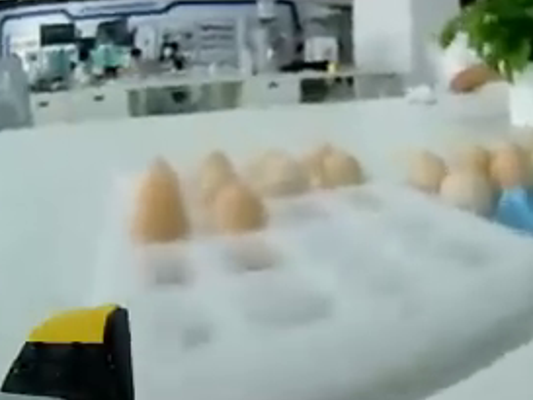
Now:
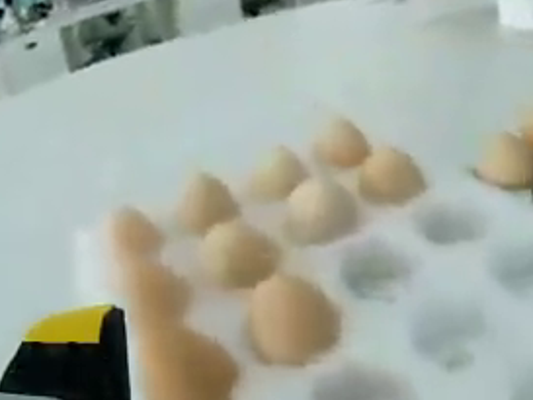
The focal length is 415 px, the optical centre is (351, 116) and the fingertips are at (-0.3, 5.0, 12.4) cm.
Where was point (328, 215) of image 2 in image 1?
[287, 182]
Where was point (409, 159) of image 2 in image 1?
[356, 163]
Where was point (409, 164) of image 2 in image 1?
[354, 165]
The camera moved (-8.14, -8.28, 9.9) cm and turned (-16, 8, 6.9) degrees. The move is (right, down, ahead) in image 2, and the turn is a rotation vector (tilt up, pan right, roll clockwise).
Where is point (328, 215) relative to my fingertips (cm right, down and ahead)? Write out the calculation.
In image 1: (287, 182)
Lens distortion: small
With the camera's turn undone = (287, 182) rotated by (16, -8, -6.9) degrees = (228, 77)
Shift in y = 77 - 215 = -138 px
Pixels from centre = 77 - 116 = -39 px
Depth = (focal length * move down - pixels from centre * move ahead) / shift = (415 * (-8.28) - (-39) * 9.9) / (-138) = (-3436.2 - (-386.1)) / (-138) = -3050.1 / (-138) = 22.1 cm
Right of the camera = (x - centre x) * depth / focal length = (328 - 351) * 22.1 / 415 = -1.2 cm
Down from the camera = (y - centre y) * depth / focal length = (215 - 116) * 22.1 / 415 = 5.3 cm
From the fingertips = (right, down, depth) - fingertips = (-1.2, 5.3, 22.1) - (-0.3, 5.0, 12.4) = (-0.9, 0.3, 9.7) cm
Between the fingers? no
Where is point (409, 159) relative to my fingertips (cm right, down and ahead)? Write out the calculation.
In image 1: (356, 163)
Lens distortion: small
With the camera's turn undone = (356, 163) rotated by (16, -8, -6.9) degrees = (296, 49)
Shift in x = 296 - 409 = -113 px
Pixels from centre = 296 - 351 = -55 px
Depth = (focal length * move right - pixels from centre * move ahead) / shift = (415 * (-8.14) - (-55) * 9.9) / (-113) = (-3378.1 - (-544.5)) / (-113) = -2833.6 / (-113) = 25.1 cm
Right of the camera = (x - centre x) * depth / focal length = (409 - 351) * 25.1 / 415 = 3.5 cm
Down from the camera = (y - centre y) * depth / focal length = (159 - 116) * 25.1 / 415 = 2.6 cm
From the fingertips = (right, down, depth) - fingertips = (3.5, 2.6, 25.1) - (-0.3, 5.0, 12.4) = (3.8, -2.4, 12.7) cm
Between the fingers? no
